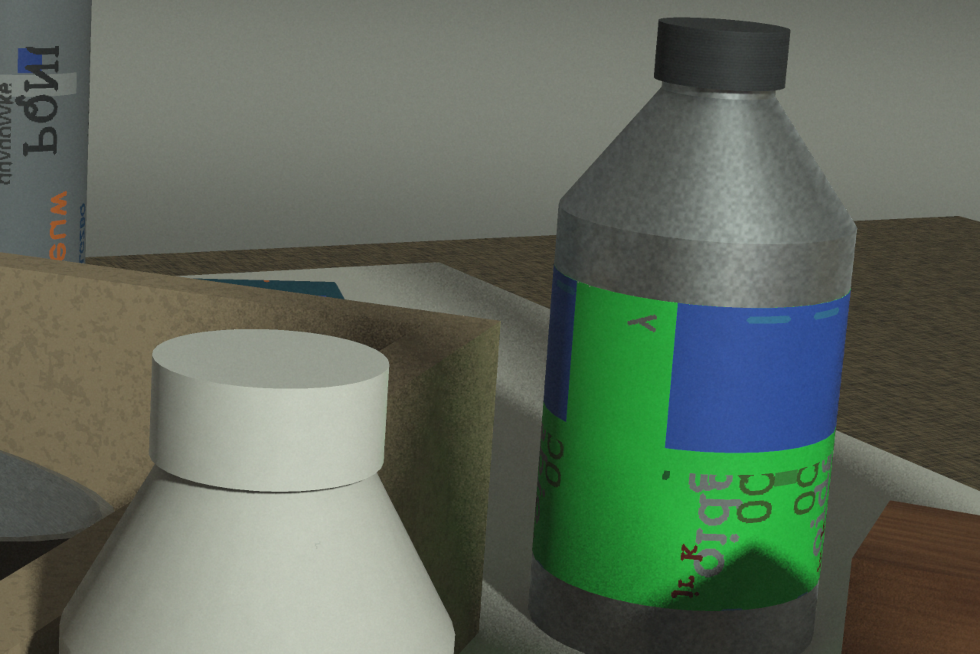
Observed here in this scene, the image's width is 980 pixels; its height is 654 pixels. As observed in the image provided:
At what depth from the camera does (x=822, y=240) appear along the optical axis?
1.578ft

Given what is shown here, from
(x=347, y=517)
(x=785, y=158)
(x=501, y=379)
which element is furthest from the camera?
(x=501, y=379)

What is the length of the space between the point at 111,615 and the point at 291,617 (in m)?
0.023

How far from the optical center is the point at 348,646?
0.873ft

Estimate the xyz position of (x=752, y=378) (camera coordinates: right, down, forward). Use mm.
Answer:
(58, 11, 480)

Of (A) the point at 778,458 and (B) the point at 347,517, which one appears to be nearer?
(B) the point at 347,517

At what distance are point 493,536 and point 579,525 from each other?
8.3cm

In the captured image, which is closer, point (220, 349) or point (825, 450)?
point (220, 349)

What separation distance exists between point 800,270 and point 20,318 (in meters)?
0.183

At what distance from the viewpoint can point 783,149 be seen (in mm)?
486

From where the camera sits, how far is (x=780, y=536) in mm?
494

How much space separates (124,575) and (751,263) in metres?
0.231

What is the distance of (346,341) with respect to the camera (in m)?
0.288

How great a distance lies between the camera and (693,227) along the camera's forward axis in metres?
0.473

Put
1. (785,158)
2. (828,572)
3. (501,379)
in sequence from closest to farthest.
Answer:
(785,158) < (828,572) < (501,379)

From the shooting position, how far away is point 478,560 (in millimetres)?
502

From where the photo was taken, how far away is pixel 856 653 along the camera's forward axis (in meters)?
0.403

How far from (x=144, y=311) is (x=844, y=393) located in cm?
393.1

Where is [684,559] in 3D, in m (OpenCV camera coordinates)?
(0.044, 0.052, 0.488)

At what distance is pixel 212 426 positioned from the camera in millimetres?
265

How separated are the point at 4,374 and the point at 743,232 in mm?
179

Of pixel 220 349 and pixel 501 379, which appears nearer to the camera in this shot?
pixel 220 349

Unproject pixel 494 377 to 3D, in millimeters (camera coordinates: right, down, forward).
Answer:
(1, 12, 494)
